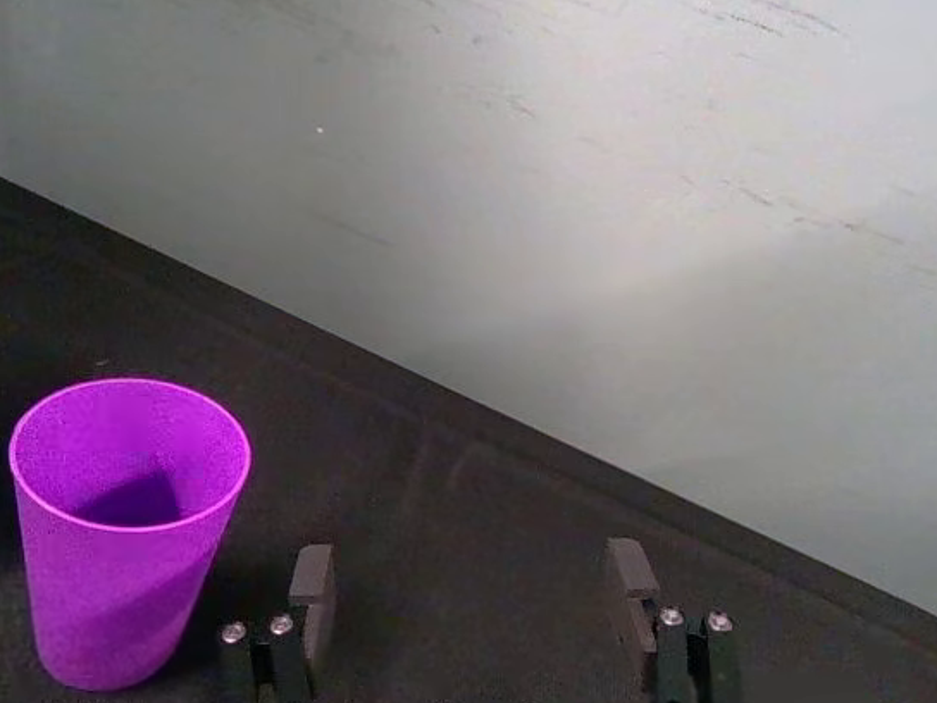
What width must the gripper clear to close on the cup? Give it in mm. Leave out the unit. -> 56
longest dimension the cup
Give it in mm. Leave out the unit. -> 100
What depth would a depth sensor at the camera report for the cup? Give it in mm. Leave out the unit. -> 166
